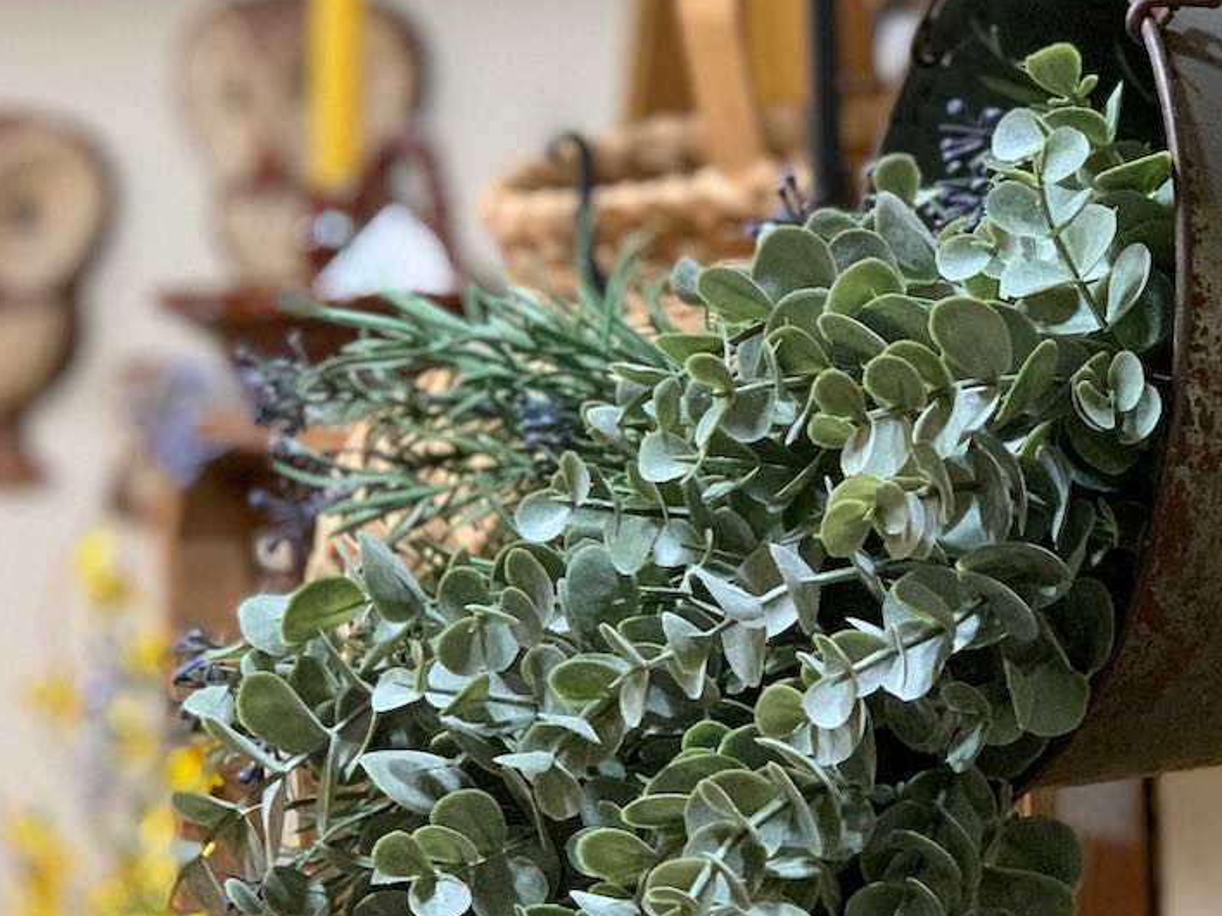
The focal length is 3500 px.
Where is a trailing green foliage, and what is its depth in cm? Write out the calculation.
Location: (448, 408)
Edge pixels: (282, 474), (645, 332)
Size in pixels = sqrt((645 - 282)^2 + (474 - 332)^2) = 390 px
Physical size: about 9.7 cm
Depth = focal length * physical size / size in pixels = 3500 * 9.7 / 390 = 87.1 cm
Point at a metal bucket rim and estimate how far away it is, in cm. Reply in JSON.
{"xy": [1171, 133], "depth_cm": 73.1}
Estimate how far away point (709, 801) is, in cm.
70.3
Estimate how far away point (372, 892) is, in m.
0.74
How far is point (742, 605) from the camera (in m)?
0.72
